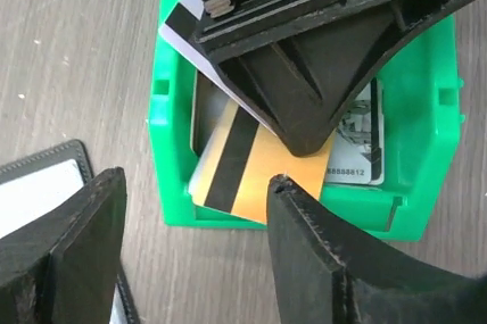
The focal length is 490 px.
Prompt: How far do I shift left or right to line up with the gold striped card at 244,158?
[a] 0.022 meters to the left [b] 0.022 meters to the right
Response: b

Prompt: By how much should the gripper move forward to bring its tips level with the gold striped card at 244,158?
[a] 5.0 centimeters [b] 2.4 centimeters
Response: a

